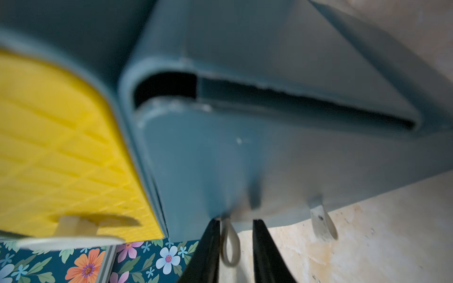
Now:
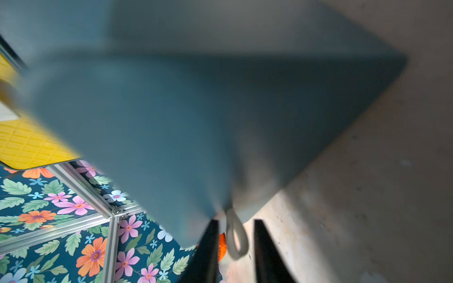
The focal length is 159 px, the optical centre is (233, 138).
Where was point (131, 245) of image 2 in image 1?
[127, 267]
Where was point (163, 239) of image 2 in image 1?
[161, 269]
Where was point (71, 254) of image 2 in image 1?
[64, 261]
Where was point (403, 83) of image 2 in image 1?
out of view
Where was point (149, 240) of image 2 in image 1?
[146, 266]
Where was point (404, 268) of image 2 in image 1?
out of view
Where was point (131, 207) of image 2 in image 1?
hidden
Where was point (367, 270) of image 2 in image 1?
out of view
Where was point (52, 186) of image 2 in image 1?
hidden
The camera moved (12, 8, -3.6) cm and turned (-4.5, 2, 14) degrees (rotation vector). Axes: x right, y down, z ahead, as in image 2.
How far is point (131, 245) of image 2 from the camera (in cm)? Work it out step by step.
In image 1: (127, 267)
Lens distortion: small, but non-square pixels can throw off triangulation
Depth by eye ≈ 66.5 cm
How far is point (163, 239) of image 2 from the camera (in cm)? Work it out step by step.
In image 1: (161, 269)
Lens distortion: small, but non-square pixels can throw off triangulation
Depth by eye ≈ 69.7 cm
